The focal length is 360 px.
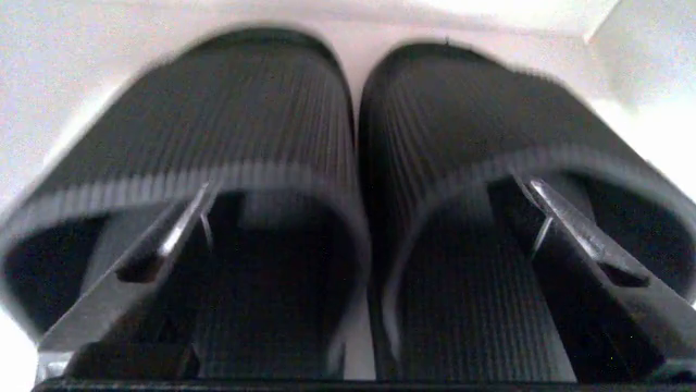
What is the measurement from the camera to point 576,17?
224 millimetres

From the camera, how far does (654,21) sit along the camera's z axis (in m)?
0.20

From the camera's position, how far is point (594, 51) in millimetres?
232

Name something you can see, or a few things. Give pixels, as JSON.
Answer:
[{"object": "black slippers", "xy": [261, 120]}]
